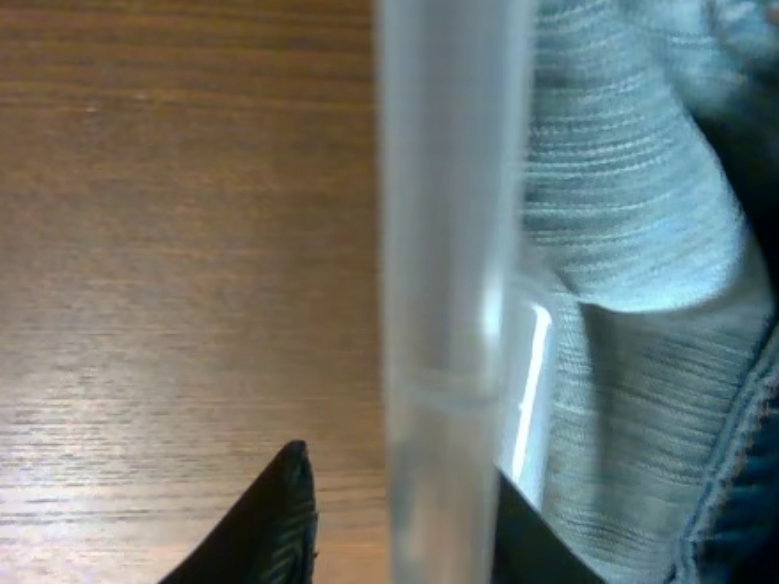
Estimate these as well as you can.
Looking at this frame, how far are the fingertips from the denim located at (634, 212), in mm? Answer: Estimated at 121mm.
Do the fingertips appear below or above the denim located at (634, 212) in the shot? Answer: The fingertips appear below the denim located at (634, 212) in the shot.
